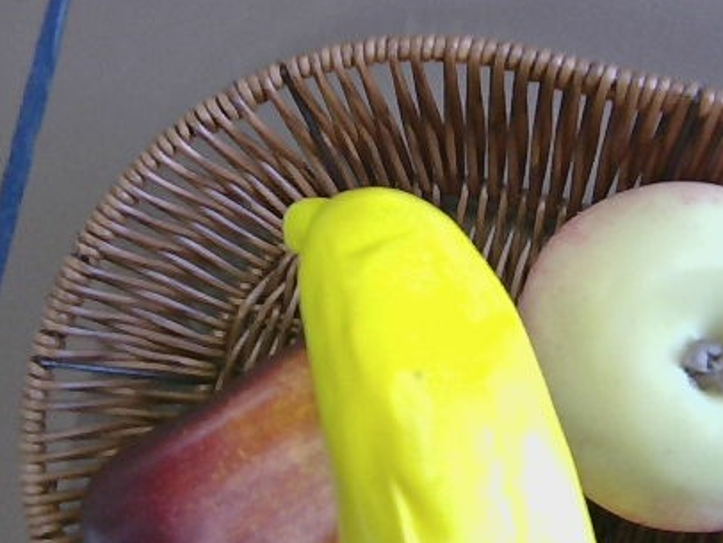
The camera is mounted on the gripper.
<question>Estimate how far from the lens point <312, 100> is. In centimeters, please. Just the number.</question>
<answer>22.8</answer>
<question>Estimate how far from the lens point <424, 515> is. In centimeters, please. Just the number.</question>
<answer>11.9</answer>
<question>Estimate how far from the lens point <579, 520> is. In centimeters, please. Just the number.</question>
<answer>12.2</answer>
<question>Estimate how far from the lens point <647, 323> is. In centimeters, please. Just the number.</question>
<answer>17.0</answer>
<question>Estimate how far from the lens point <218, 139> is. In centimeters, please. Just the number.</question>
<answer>23.4</answer>
